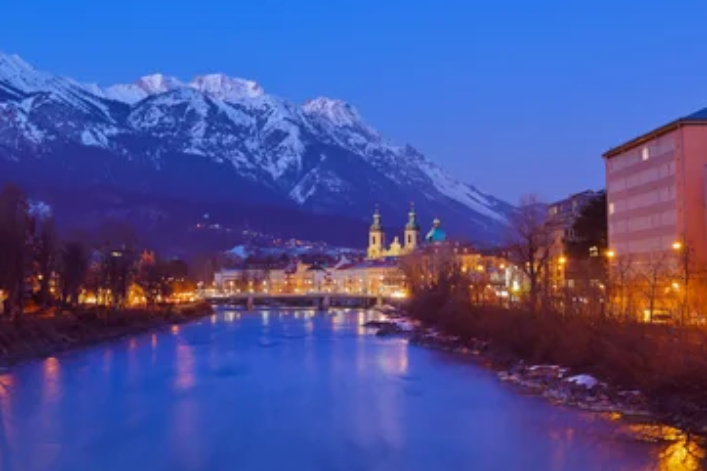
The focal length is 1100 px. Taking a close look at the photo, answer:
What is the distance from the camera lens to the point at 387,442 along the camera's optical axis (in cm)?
3505

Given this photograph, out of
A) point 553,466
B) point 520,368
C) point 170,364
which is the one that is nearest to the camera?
point 553,466

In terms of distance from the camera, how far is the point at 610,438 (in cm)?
3452

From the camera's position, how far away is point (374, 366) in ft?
224

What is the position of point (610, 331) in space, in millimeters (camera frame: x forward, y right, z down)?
(50690, 11716, 4362)

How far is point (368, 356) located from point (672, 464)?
160 feet

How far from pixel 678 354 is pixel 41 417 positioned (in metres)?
23.5

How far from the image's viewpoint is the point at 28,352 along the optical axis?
73997 mm

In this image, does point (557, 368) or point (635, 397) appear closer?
point (635, 397)

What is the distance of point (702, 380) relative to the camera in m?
37.6

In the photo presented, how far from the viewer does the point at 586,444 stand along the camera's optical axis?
3354cm

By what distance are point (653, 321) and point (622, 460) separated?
3128cm

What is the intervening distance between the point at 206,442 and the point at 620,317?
2894cm

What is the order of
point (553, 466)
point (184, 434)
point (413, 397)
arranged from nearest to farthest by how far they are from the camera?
point (553, 466) → point (184, 434) → point (413, 397)

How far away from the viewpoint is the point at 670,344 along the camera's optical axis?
135 feet

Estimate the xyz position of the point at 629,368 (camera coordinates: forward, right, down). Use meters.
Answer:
(44.78, 11.12, 5.34)

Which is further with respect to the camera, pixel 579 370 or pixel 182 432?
pixel 579 370

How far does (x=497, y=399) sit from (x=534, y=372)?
30.4 feet

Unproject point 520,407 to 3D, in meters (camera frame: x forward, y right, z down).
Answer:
(43.89, 6.60, 6.80)

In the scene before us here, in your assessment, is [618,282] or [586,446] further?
[618,282]

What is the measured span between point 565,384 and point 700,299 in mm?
29648

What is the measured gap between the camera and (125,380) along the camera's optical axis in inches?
2309

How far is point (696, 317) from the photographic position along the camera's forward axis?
6531 centimetres
